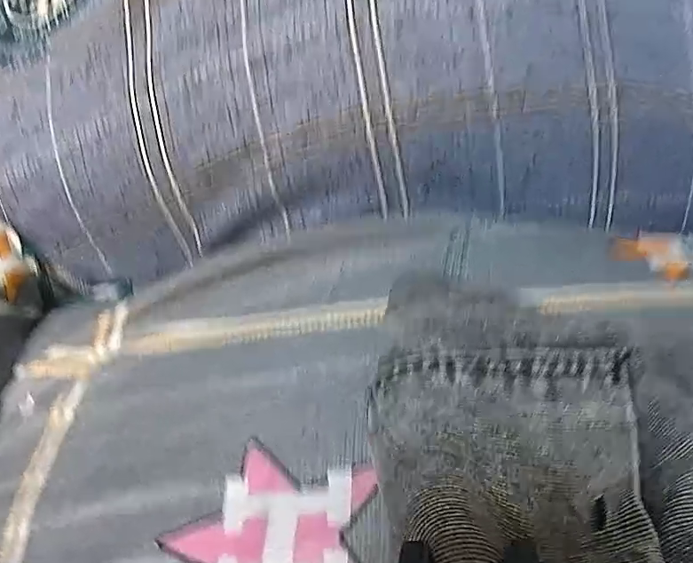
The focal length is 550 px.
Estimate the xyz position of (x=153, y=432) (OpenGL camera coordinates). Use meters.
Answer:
(-0.104, -0.073, -0.269)

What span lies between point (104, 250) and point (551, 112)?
34.9 cm

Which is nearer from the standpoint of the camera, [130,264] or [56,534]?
[56,534]

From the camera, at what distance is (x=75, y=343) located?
35.0 centimetres

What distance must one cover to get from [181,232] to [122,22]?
0.559ft

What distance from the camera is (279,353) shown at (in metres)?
0.298

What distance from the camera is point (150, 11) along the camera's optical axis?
13.47 inches

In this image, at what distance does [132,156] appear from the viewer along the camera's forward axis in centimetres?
37.5

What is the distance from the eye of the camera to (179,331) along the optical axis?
0.335 meters

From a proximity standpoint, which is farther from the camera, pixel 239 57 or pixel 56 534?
pixel 239 57

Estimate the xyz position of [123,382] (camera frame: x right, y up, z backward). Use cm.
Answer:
(-13.6, -5.3, -30.8)

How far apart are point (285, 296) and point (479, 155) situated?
0.164 metres

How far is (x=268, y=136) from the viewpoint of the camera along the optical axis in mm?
369

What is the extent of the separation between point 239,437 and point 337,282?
0.126 metres

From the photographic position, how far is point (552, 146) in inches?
14.37

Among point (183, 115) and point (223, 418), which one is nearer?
point (223, 418)

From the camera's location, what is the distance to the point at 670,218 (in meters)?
0.385
